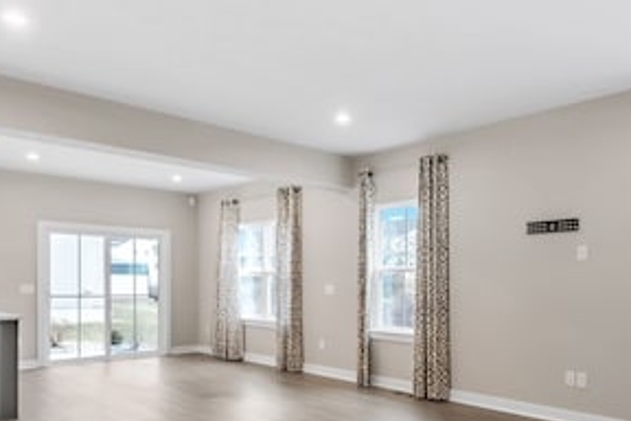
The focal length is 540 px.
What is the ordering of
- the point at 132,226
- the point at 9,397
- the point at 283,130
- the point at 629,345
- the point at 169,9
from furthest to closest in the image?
the point at 132,226, the point at 283,130, the point at 9,397, the point at 629,345, the point at 169,9

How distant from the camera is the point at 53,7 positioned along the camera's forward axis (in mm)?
3582

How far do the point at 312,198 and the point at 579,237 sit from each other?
394cm

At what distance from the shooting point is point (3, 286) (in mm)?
8228

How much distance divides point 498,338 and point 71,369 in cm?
612

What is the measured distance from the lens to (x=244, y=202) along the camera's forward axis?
30.6 ft

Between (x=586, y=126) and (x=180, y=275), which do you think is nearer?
(x=586, y=126)

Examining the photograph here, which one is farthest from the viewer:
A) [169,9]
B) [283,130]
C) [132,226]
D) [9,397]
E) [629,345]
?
[132,226]

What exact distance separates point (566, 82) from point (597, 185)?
97 cm

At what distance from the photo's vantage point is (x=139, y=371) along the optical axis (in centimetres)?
775

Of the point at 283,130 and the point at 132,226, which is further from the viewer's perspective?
the point at 132,226

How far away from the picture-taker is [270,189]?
8.77m

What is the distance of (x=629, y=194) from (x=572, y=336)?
135 cm

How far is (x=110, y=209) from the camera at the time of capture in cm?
938

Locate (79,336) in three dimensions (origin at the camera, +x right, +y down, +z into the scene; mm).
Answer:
(-3730, 2087, 8815)

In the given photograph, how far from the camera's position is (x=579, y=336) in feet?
15.3

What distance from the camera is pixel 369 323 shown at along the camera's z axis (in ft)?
21.9

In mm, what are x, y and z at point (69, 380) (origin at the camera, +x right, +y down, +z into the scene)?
(-3172, 2257, 7079)

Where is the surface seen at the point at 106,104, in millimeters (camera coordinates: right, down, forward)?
(-1836, -887, 5217)

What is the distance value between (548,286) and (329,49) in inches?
116

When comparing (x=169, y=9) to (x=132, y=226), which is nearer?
(x=169, y=9)

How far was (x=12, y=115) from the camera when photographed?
15.4 ft

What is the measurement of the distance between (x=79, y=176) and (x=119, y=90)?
442 cm
